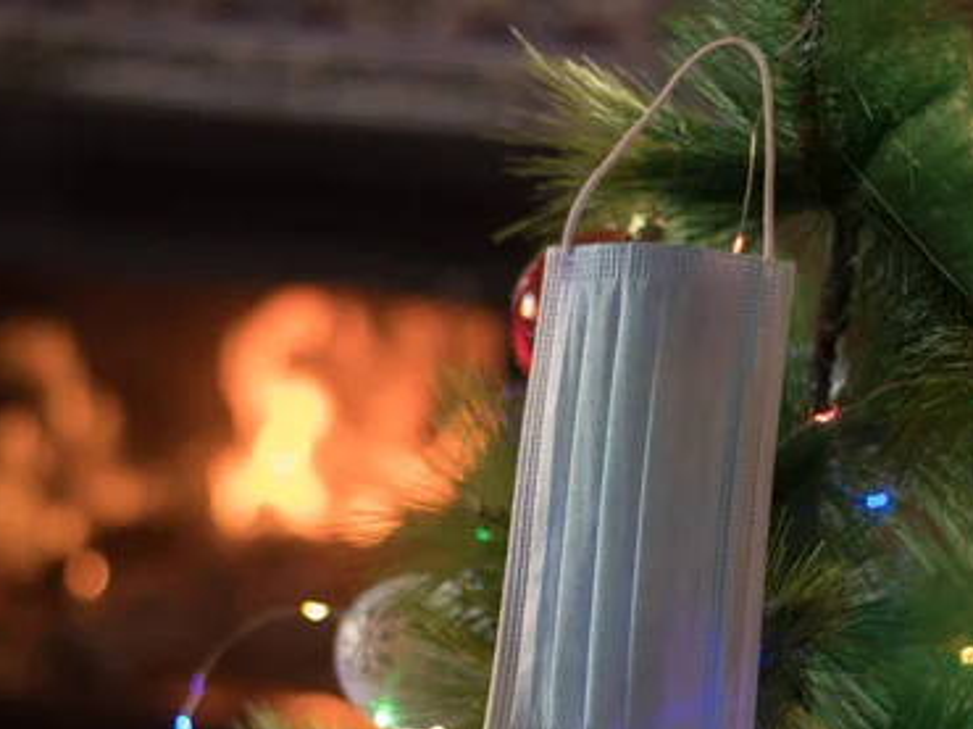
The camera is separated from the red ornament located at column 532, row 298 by 101.8 cm.
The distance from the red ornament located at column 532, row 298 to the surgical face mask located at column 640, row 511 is 19.9 cm.
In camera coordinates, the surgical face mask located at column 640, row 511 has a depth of 84.0 cm.
